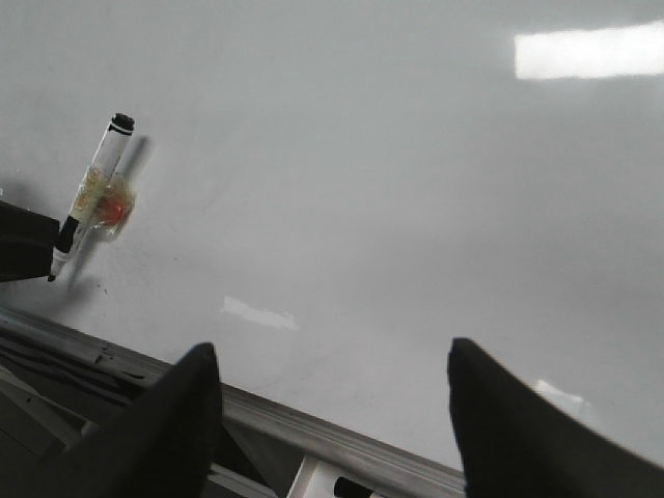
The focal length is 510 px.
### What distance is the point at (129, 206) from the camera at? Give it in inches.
14.6 in, roughly.

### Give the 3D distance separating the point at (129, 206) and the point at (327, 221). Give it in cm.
I get 16.3 cm.

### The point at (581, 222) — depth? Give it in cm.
Approximately 23.8 cm.

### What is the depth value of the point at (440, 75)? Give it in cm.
Approximately 27.2 cm.

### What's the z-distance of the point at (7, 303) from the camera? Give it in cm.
42.6 cm, roughly.

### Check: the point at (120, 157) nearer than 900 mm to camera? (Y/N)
Y.

